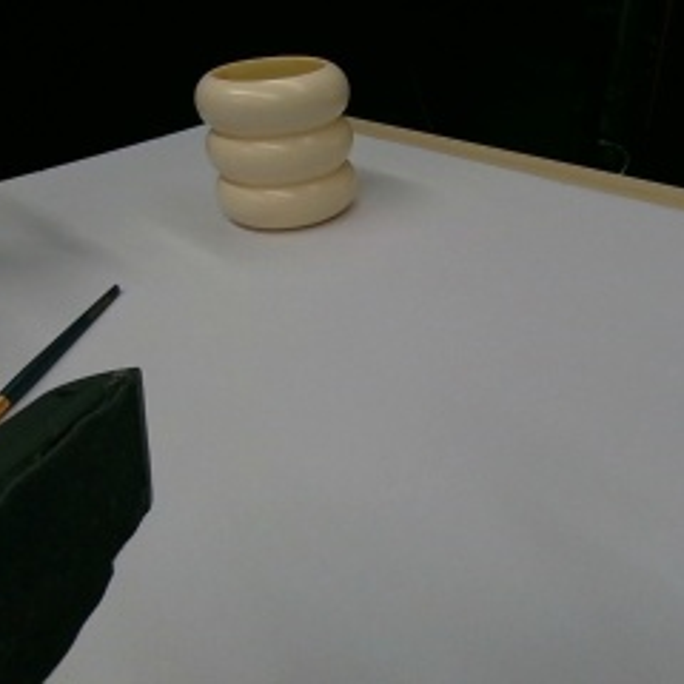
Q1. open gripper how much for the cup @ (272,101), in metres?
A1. 0.096 m.

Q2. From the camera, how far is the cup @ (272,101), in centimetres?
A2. 38.5 cm.

